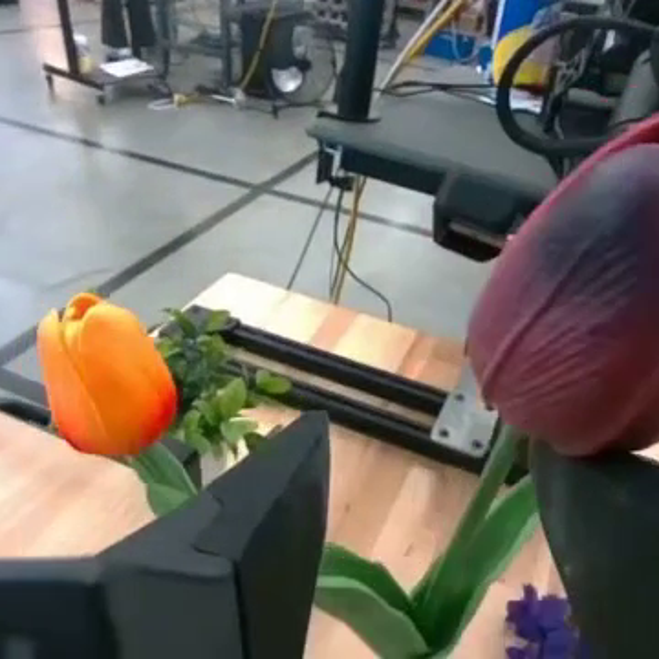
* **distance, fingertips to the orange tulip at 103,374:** 9 cm
